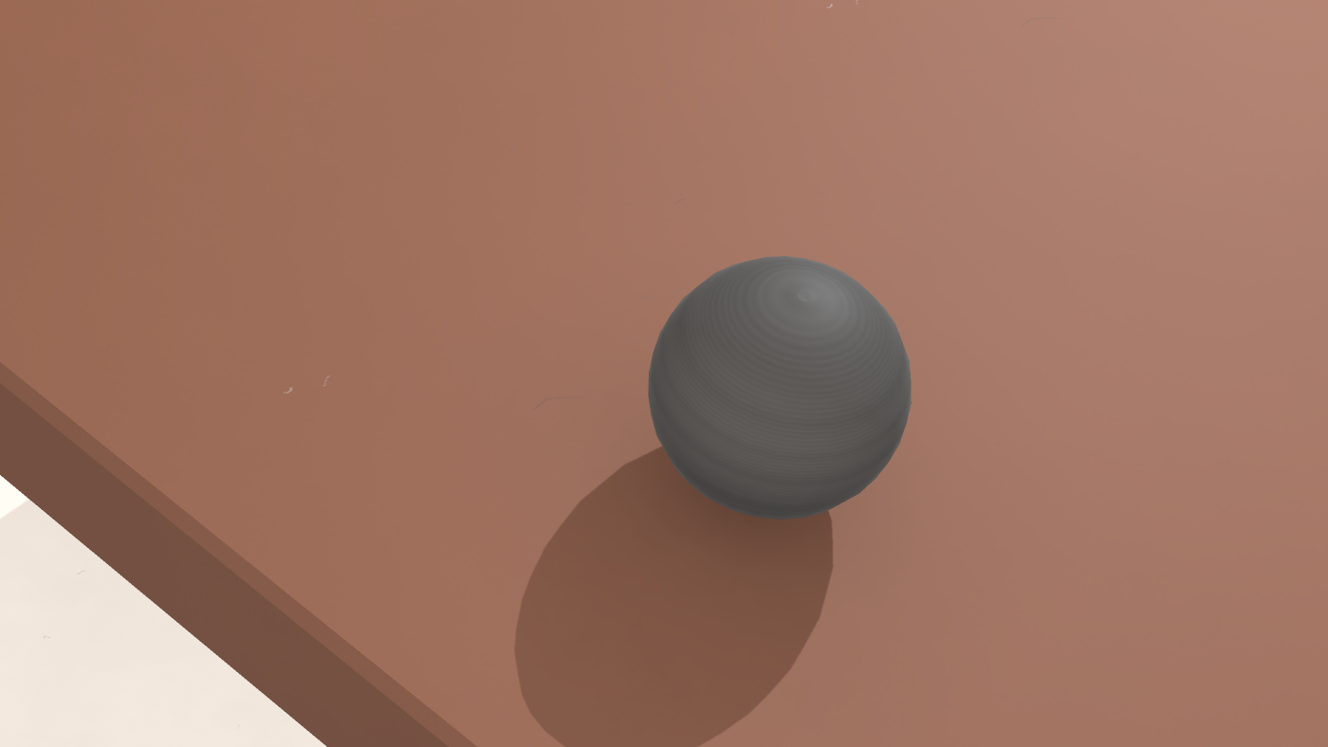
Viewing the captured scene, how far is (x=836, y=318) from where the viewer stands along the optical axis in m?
0.362

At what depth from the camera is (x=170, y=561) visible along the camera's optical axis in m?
0.379

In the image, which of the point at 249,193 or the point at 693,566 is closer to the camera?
the point at 693,566

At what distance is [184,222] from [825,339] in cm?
12.5

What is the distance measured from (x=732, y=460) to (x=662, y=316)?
6.0cm

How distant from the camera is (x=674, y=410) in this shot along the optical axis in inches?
14.41

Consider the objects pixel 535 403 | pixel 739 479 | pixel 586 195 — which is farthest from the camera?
pixel 586 195

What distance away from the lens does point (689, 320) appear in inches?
14.46

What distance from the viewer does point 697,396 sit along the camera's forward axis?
14.25 inches

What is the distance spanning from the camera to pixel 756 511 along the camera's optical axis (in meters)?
0.371

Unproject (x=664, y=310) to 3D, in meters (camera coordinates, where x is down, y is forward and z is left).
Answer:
(-0.011, 0.417, 0.000)

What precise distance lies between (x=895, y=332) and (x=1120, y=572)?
0.059 metres

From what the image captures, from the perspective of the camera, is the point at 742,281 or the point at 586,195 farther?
the point at 586,195

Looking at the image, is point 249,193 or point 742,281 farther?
point 249,193

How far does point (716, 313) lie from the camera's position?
1.194 ft

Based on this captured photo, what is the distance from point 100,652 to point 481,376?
107.2 centimetres

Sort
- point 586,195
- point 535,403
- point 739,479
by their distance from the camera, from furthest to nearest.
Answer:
point 586,195 > point 535,403 > point 739,479

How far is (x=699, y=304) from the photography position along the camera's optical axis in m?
0.368

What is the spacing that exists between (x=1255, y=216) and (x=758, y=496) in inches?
5.76

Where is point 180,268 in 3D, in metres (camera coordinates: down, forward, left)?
(-0.018, 0.406, 0.084)

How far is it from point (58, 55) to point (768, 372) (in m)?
0.165

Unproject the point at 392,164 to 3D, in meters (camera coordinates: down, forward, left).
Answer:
(-0.039, 0.432, 0.051)

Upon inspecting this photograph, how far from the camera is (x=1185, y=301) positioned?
1.438ft
